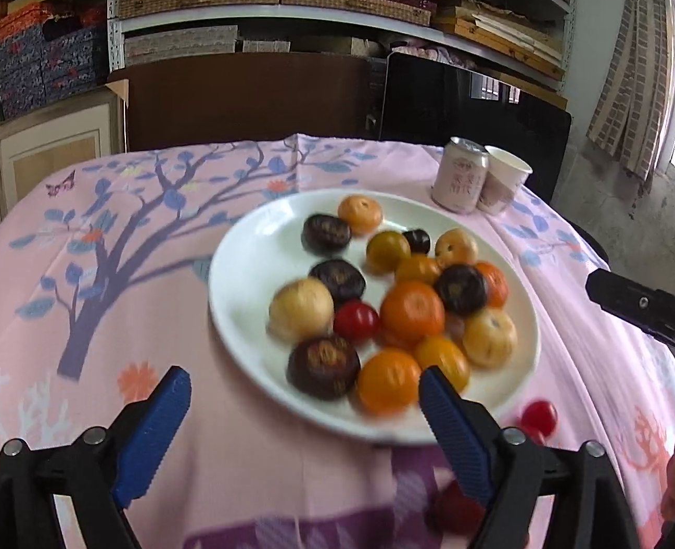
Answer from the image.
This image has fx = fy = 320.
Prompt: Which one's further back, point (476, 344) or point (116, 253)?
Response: point (116, 253)

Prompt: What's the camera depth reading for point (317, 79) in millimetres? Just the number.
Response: 933

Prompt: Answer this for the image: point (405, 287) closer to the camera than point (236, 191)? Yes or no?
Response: yes

